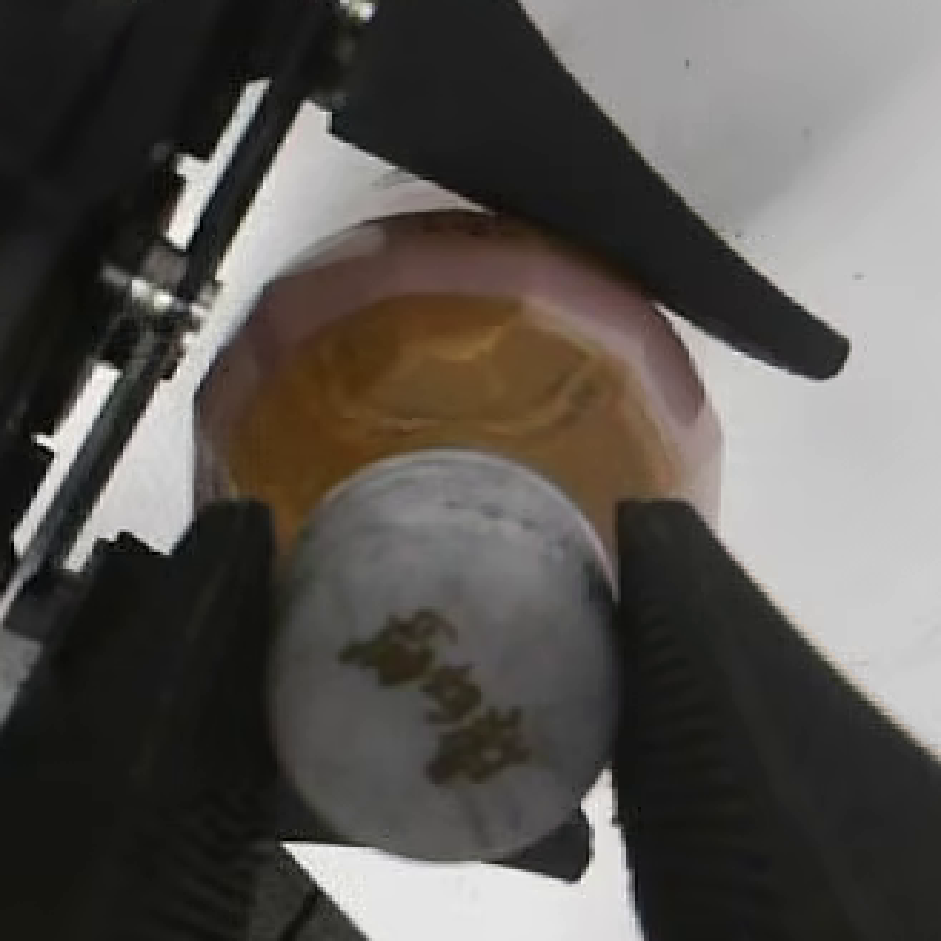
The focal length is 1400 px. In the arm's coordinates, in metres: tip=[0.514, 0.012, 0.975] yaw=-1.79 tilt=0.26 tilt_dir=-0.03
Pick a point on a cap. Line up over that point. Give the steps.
Cap: pixel (444, 676)
Going straight down, the gripper lands at: (451, 613)
Error right in the image ≈ 0.000 m
Error up in the image ≈ 0.001 m
Image right, in the arm's axes = (cos(yaw), sin(yaw)) = (cos(-1.79), sin(-1.79)) = (-0.217, -0.976)
Image up, in the arm's axes = (-sin(yaw), cos(yaw)) = (0.976, -0.217)
Move = error right × image right + error up × image up = 0.000 × (-0.217, -0.976) + 0.001 × (0.976, -0.217) = (0.001, 0.000) m
Target = tip + move = (0.514, 0.012) + (0.001, 0.000) = (0.515, 0.012) m
Length of the move = √(0.001² + 0.000²) = 0.001 m
Lined up already (within 0.02 m)? 0.001 < 0.02, so yes
